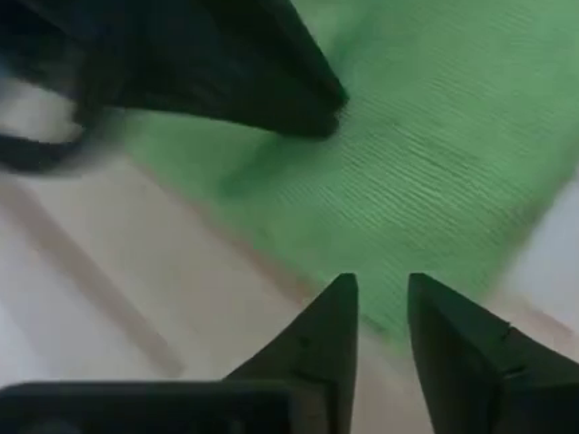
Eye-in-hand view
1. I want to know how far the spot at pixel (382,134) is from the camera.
16.3 centimeters.
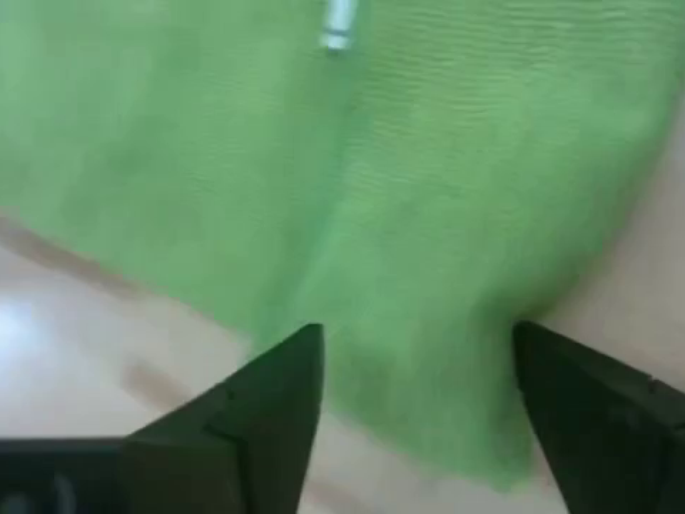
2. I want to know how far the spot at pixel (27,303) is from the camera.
22.2 centimeters.
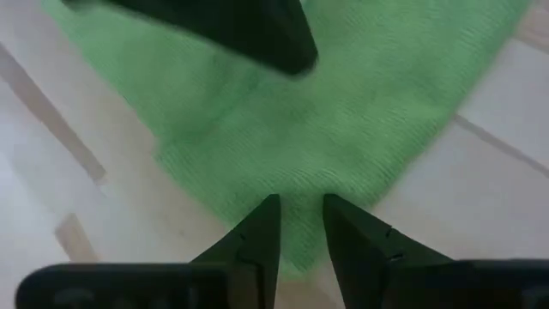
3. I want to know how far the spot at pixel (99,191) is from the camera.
15.2 centimeters.
